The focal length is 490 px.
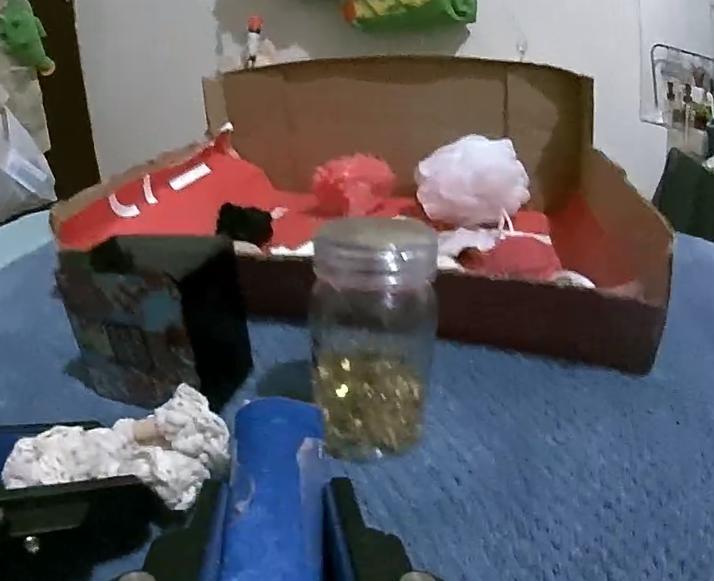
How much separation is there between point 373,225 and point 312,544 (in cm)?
10.1

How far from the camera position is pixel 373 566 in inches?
3.09

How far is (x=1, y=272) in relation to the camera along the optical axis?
1.188ft

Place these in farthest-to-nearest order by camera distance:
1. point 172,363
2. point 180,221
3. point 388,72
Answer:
point 388,72 → point 180,221 → point 172,363

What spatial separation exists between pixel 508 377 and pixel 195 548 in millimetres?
164

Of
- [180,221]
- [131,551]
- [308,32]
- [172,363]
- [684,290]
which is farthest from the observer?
[308,32]

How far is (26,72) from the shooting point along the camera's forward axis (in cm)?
113.3

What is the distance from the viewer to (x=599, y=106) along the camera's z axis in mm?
1116

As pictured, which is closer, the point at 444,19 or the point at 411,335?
the point at 411,335

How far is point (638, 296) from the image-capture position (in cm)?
18.9

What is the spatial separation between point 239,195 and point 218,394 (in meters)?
0.30

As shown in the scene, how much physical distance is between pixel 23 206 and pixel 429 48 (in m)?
1.19

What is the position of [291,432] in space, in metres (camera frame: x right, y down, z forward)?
(-0.016, 0.036, 0.121)

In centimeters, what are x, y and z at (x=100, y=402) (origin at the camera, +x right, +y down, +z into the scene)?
(-11.5, 4.8, 19.4)

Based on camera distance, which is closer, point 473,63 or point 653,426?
point 653,426

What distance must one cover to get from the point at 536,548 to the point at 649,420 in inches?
3.64

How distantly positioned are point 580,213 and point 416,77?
0.18 m

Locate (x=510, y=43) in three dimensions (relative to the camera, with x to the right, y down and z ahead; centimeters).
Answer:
(41.6, -64.6, 111.3)

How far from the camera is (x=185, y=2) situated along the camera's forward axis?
1250 millimetres

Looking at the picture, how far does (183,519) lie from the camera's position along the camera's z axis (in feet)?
0.41

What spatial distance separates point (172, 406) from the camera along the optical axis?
0.14 m

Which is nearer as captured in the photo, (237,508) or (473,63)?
(237,508)

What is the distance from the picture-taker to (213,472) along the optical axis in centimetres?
13.4
